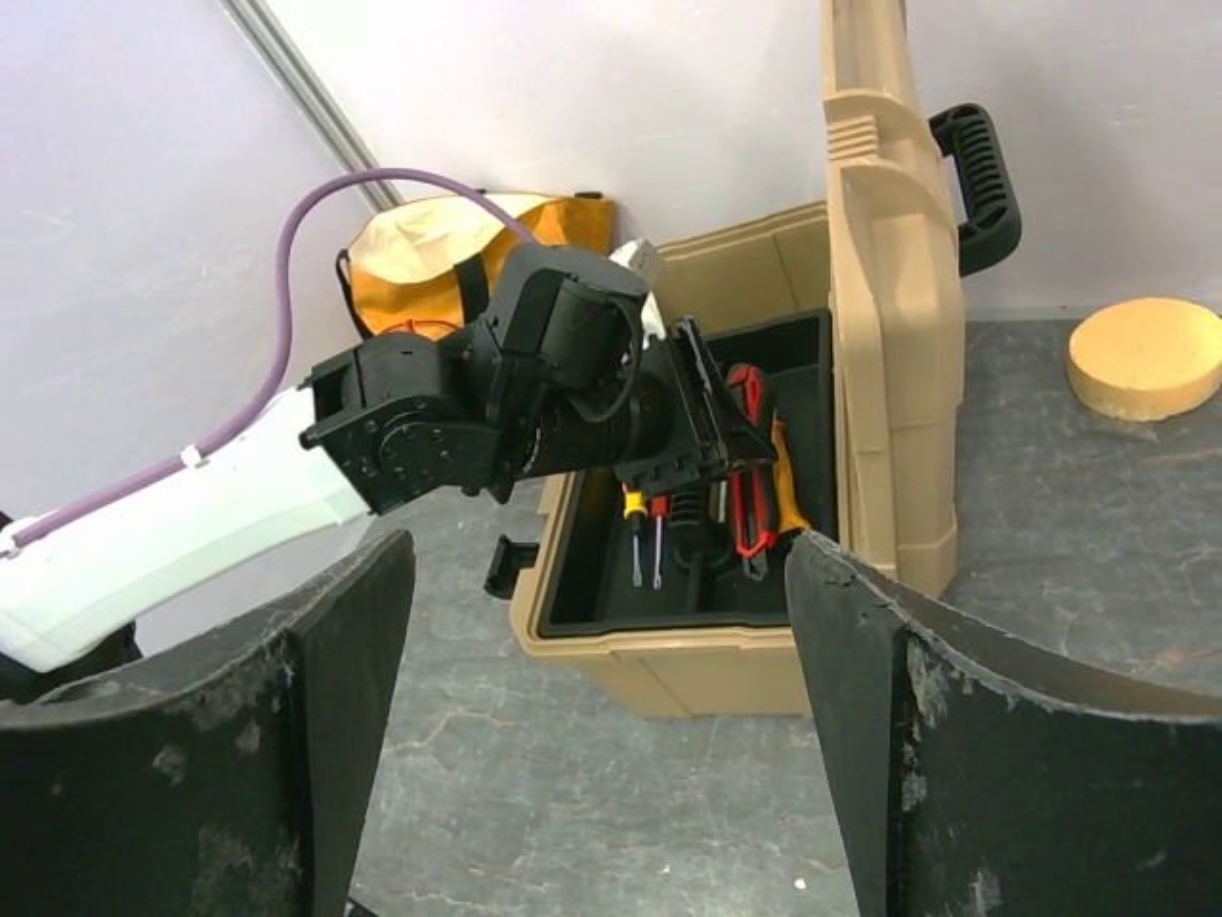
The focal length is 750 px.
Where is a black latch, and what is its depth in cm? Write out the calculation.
Location: (516, 554)
Endpoints: (501, 599), (519, 543)
Size in the image = √((519 - 501)² + (599 - 543)²) = 59 px
Real size ≈ 4.9 cm
Depth = focal length × real size / size in the image = 750 × 4.9 / 59 = 62.3 cm
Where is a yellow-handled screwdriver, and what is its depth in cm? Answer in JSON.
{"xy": [634, 526], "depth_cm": 58.5}
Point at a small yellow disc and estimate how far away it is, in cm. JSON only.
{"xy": [1142, 354], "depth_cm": 60.2}
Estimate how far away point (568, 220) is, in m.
0.832
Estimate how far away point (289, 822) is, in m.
0.091
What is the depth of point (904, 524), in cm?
34.0
